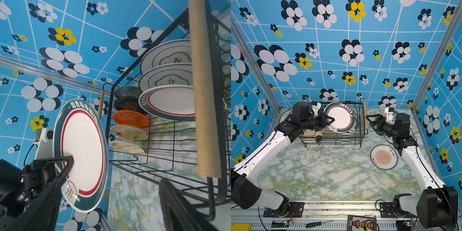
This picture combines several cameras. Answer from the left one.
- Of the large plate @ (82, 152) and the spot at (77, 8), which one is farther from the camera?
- The spot at (77, 8).
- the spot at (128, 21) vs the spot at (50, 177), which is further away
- The spot at (128, 21).
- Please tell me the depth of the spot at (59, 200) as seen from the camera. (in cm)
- 8.8 centimetres.
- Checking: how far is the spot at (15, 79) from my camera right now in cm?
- 71.9 centimetres.
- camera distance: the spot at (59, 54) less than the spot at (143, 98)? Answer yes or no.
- No.
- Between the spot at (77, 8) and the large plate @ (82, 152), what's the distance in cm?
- 43.0 centimetres.
